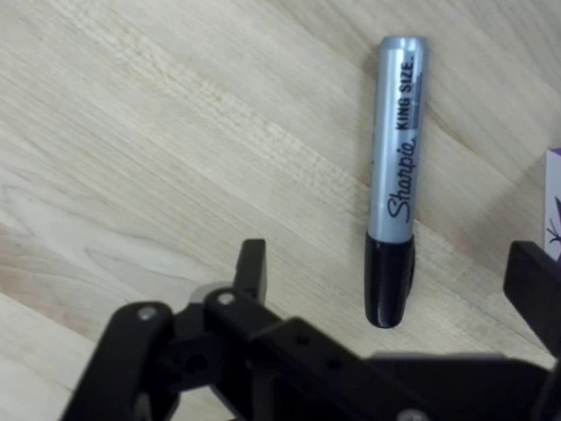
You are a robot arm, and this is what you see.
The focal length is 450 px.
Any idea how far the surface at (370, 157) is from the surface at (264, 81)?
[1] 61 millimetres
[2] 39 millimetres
[1] 61 millimetres

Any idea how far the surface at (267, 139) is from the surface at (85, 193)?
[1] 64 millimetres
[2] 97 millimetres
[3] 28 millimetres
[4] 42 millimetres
[2] 97 millimetres

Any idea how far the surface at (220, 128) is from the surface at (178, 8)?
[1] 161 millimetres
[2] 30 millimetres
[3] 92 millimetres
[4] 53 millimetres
[4] 53 millimetres

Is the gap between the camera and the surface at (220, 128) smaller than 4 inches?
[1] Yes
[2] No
[2] No

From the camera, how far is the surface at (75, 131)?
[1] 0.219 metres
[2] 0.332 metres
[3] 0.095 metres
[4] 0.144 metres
[1] 0.219 metres

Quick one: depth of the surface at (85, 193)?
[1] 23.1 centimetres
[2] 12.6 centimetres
[1] 23.1 centimetres

